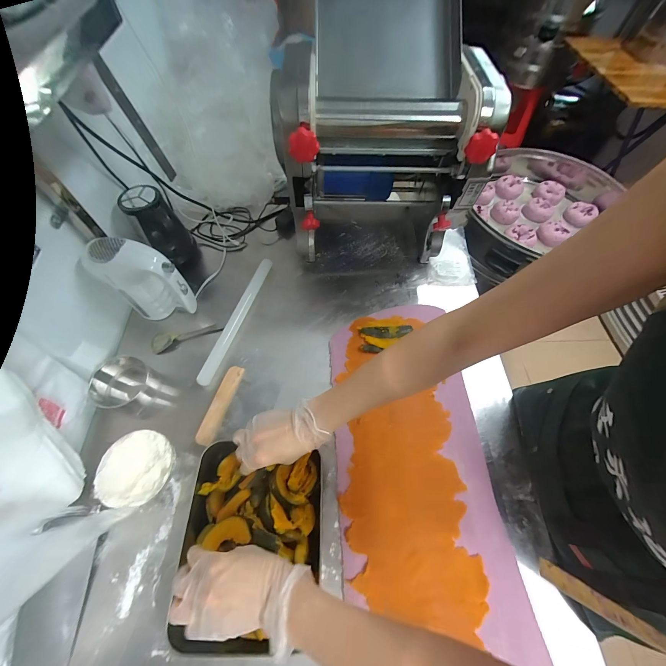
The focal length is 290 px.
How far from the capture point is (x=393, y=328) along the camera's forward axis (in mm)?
619

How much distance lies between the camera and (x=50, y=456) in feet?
1.292

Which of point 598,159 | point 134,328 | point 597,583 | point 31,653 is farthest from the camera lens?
point 598,159

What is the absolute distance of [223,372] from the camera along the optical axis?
1.909 feet

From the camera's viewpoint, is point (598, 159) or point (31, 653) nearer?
point (31, 653)

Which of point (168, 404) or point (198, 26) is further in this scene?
point (198, 26)

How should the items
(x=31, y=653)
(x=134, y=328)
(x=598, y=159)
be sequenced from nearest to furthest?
(x=31, y=653) < (x=134, y=328) < (x=598, y=159)

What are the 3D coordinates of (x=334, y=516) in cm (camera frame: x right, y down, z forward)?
(0.2, 29.5, 46.3)

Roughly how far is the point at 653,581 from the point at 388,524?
0.967 feet

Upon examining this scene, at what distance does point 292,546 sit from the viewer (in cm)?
42.3

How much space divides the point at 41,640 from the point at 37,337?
54.3 centimetres

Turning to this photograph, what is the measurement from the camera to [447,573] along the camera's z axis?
426 millimetres

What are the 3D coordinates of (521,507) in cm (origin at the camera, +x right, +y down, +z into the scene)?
(31.2, 28.9, 47.7)

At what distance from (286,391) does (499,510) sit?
41.7cm

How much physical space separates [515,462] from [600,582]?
0.171 metres

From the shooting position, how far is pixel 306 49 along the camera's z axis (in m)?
0.496

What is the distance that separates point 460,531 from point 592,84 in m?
2.797

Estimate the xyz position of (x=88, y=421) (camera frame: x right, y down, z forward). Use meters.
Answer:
(-0.434, 0.158, 0.512)

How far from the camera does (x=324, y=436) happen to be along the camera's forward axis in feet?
1.252

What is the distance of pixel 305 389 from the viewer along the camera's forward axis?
1.890ft

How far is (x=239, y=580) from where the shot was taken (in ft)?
0.986

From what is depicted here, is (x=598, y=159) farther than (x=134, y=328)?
Yes

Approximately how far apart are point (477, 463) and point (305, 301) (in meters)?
0.473
